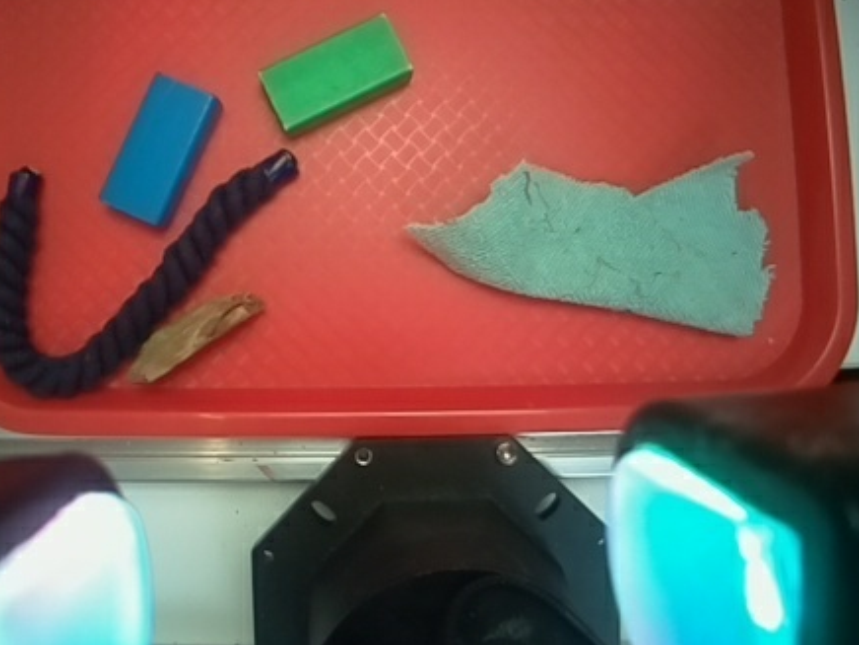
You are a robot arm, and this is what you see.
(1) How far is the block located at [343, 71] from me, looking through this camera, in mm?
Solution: around 281 millimetres
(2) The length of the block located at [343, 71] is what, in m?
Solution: around 0.062 metres
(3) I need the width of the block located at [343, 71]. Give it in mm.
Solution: around 32 millimetres
